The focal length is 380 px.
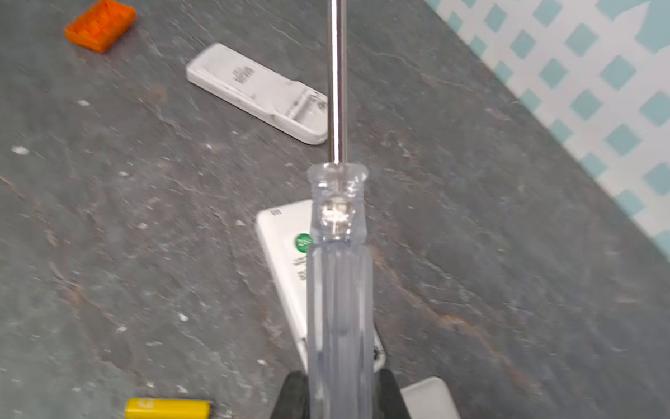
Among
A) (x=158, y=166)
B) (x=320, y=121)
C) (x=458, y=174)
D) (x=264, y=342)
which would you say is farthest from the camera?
(x=458, y=174)

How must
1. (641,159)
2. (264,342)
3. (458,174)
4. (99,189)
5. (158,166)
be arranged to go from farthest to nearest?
(641,159), (458,174), (158,166), (99,189), (264,342)

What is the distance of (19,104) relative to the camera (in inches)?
11.79

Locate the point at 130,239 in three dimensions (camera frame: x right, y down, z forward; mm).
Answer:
(-143, 19, 269)

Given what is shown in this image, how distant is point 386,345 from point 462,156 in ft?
0.74

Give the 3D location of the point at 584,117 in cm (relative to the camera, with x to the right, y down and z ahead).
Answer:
(33.3, -11.6, 49.0)

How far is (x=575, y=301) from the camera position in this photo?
351 mm

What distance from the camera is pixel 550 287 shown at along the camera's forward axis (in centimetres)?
35.1

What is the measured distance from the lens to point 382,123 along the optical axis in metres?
0.41

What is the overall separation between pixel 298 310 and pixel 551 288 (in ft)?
0.80

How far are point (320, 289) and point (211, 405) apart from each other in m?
0.19

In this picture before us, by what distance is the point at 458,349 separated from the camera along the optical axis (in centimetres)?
29.4

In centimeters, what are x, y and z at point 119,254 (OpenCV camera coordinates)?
(-14.7, 2.8, 26.2)

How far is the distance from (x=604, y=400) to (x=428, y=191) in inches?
8.32

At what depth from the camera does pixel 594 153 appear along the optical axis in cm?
49.1

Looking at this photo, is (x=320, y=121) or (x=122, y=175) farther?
(x=320, y=121)

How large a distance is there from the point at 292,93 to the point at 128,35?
0.17 metres

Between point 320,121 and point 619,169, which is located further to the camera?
point 619,169

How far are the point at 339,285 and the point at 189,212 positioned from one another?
0.24m

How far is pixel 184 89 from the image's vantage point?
1.171 ft

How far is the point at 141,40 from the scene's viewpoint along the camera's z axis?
374 mm

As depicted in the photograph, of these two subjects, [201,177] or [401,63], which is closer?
[201,177]

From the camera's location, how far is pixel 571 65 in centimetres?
48.5
